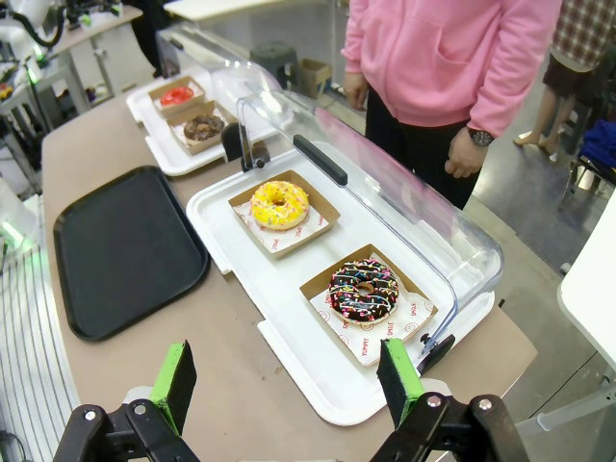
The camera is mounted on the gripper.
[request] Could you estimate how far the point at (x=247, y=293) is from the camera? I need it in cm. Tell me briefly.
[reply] The point at (x=247, y=293) lies at roughly 46.6 cm from the camera.
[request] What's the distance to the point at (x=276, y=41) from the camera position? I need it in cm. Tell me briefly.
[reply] The point at (x=276, y=41) is at a depth of 241.2 cm.
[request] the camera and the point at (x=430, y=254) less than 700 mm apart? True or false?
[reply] True
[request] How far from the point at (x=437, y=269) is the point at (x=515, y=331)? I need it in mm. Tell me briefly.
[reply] From the point at (x=515, y=331) to the point at (x=437, y=269) it is 244 mm.
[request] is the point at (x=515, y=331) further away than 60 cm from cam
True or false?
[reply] False
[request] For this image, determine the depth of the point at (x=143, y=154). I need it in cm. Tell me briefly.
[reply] In camera coordinates, the point at (x=143, y=154) has a depth of 71.1 cm.
